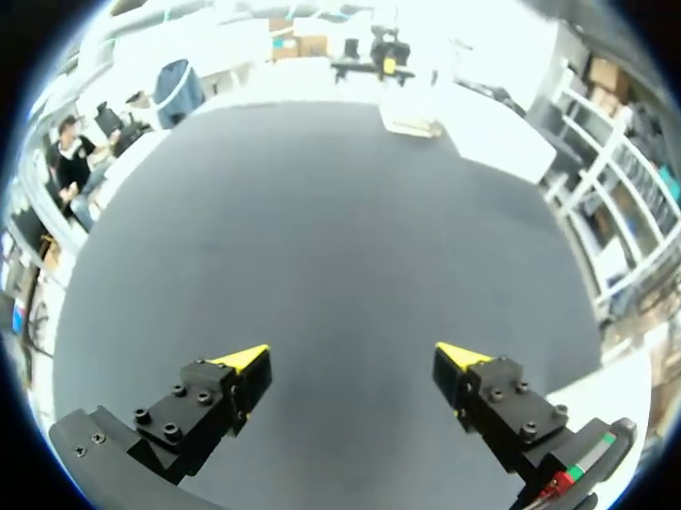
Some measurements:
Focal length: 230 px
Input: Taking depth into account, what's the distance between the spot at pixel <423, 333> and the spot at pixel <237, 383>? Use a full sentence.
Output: The spot at pixel <423, 333> and the spot at pixel <237, 383> sit about 9.1 inches from each other.
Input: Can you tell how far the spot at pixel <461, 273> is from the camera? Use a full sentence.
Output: The spot at pixel <461, 273> lies at roughly 12.0 inches from the camera.
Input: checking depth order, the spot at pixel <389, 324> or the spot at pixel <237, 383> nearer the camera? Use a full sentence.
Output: Comparing the spot at pixel <389, 324> and the spot at pixel <237, 383>, the smaller distance from the camera belongs to the spot at pixel <237, 383>.
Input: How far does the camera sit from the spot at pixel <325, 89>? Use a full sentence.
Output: The distance between the lens and the spot at pixel <325, 89> is 30.5 inches.
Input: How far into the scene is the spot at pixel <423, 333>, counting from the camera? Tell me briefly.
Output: The depth of the spot at pixel <423, 333> is 10.0 inches.
